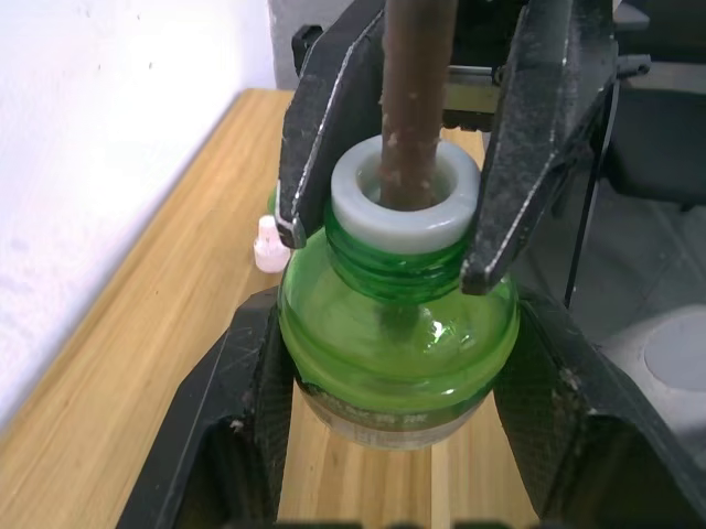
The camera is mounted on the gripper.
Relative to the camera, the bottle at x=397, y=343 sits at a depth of 6.4 centimetres.
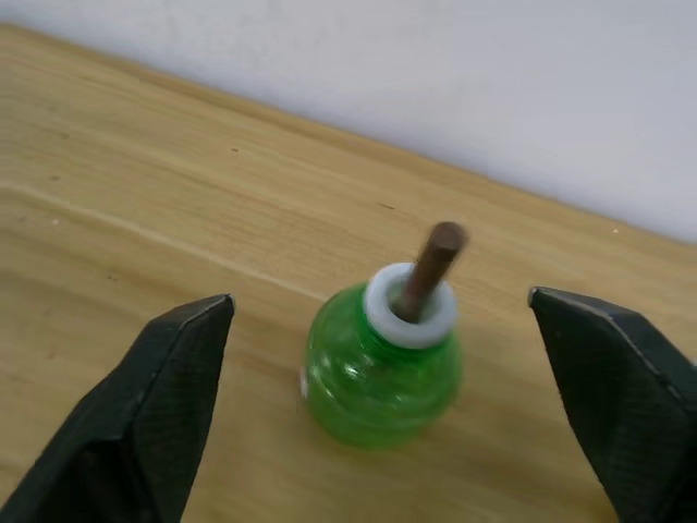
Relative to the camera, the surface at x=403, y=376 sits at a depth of 9.8 centimetres.
